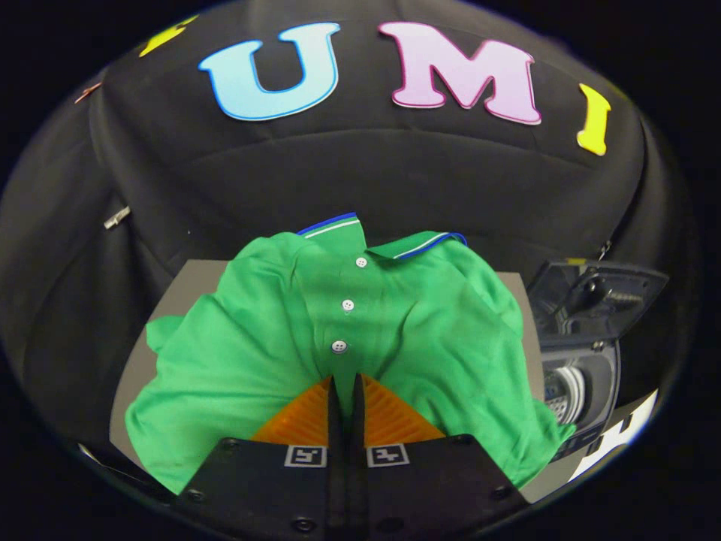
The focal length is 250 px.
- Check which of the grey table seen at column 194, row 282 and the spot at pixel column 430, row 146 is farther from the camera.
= spot at pixel column 430, row 146
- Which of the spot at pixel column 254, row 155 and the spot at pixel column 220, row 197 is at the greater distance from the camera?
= spot at pixel column 220, row 197
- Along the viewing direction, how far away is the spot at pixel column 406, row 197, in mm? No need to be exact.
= 615
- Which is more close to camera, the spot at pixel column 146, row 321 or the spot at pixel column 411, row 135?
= spot at pixel column 411, row 135
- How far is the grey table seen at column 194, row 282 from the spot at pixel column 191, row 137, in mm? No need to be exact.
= 538
